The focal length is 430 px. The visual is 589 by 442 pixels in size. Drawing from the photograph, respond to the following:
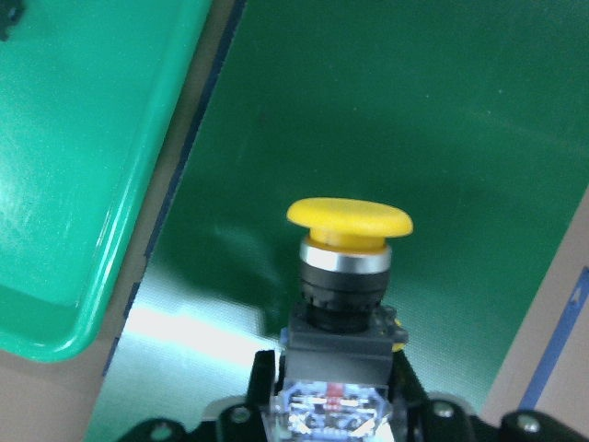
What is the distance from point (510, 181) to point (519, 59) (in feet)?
0.15

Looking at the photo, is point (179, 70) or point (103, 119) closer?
point (179, 70)

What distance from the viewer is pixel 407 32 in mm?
160

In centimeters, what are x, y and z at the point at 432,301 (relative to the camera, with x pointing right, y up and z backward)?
(5.5, -3.2, -17.2)

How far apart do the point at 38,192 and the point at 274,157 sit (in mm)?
144

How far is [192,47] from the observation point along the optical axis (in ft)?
0.65

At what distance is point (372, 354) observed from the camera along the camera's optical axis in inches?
5.01

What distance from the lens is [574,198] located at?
167mm

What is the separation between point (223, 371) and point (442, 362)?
9.0cm

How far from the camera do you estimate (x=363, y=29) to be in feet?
0.52

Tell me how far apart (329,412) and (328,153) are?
91mm

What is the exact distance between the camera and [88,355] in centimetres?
24.2

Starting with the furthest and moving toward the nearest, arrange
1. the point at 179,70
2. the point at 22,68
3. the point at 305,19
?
the point at 22,68
the point at 179,70
the point at 305,19

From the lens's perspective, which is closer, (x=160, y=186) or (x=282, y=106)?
(x=282, y=106)

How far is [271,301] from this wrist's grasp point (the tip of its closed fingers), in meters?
0.04

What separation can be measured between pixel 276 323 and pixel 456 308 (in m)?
0.07

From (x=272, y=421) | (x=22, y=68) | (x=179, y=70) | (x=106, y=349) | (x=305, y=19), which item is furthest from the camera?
(x=106, y=349)

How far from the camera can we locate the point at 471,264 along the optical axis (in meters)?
0.17

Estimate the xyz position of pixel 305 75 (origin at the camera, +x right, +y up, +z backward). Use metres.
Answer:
(0.003, 0.055, -0.161)

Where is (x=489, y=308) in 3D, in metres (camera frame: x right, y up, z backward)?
(0.078, -0.035, -0.173)

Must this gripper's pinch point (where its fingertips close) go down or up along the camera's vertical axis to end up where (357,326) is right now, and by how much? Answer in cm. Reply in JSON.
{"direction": "up", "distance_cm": 2.6}

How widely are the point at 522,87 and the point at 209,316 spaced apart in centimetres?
15.1

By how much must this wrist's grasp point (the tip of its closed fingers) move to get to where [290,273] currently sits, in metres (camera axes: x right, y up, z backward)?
(-0.014, 0.037, -0.010)

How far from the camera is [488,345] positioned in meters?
0.17

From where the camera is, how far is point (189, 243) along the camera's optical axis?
0.17 meters

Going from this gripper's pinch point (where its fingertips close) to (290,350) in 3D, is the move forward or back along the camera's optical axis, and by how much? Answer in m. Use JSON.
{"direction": "back", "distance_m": 0.033}
